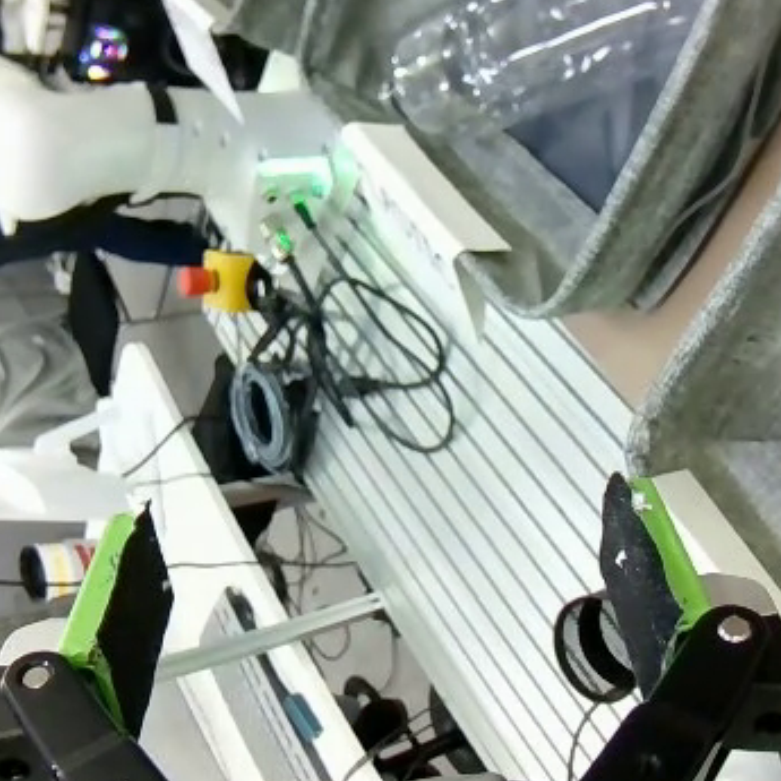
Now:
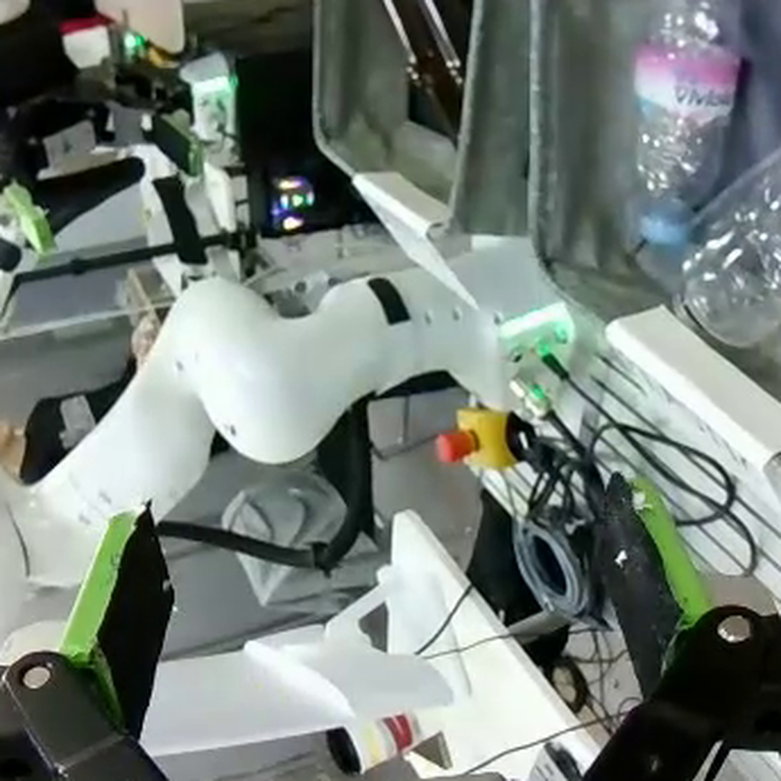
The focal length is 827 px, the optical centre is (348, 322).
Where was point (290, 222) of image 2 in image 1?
[96, 72]
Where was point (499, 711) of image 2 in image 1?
[183, 540]
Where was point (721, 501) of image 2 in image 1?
[431, 367]
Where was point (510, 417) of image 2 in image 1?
[253, 265]
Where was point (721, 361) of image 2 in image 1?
[440, 175]
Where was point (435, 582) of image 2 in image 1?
[150, 416]
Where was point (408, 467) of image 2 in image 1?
[153, 338]
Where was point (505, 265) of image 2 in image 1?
[280, 110]
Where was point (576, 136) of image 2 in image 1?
out of view
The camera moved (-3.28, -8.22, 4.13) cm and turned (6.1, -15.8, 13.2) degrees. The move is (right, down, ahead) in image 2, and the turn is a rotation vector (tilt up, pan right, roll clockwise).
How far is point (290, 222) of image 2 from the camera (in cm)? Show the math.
Match in image 1: (96, 72)
Lens distortion: too large to triangulate
Depth by eye ≈ 245.0 cm
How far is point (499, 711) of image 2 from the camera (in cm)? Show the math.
Match in image 1: (183, 540)
Lens distortion: too large to triangulate
Depth by eye ≈ 94.5 cm
